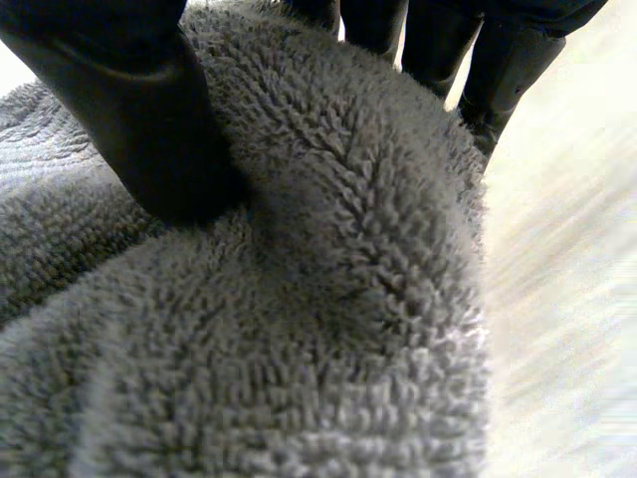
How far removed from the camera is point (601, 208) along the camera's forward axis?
0.554m

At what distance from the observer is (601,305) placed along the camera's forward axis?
518 mm

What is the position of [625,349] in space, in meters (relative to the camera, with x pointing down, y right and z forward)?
(0.143, 0.393, 0.491)

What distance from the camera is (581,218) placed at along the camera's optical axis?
56.4 cm

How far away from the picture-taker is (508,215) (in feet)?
2.034

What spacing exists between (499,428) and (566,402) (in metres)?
0.094

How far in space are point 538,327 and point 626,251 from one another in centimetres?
15.2

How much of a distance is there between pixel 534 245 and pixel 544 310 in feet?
0.318

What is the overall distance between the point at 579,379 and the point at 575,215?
23.0 cm

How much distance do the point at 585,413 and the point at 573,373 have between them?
0.048 meters

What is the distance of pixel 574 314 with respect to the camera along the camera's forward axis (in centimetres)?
53.1

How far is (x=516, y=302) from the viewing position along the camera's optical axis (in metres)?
0.576

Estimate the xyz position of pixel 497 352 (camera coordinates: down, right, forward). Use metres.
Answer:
(0.170, 0.267, 0.571)

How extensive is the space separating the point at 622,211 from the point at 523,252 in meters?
0.137

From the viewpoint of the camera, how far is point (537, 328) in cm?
55.0

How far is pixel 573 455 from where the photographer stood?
1.597 ft

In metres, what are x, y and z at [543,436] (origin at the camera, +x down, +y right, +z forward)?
(0.263, 0.300, 0.508)

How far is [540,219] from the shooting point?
23.39 inches
